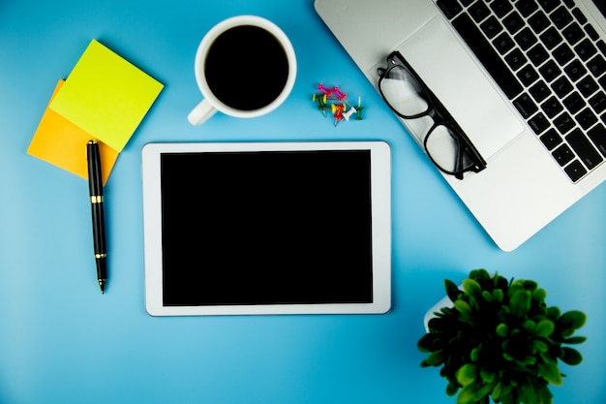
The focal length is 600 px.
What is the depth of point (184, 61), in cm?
57.9
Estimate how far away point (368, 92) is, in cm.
58.1
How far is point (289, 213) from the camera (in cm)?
57.3
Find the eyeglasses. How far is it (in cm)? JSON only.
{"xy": [428, 106], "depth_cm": 56.0}
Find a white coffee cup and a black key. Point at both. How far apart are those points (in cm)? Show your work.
White coffee cup: at (243, 69), depth ~ 52.2 cm
Black key: at (487, 56), depth ~ 55.4 cm
Gap in the image plane ~ 22.1 cm
Depth gap = 55.4 - 52.2 = 3.2 cm
Straight-line distance = sqrt(gap in the image plane**2 + depth gap**2) = sqrt(22.1**2 + 3.2**2) = 22.3 cm
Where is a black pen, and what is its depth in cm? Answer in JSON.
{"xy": [98, 208], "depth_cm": 57.7}
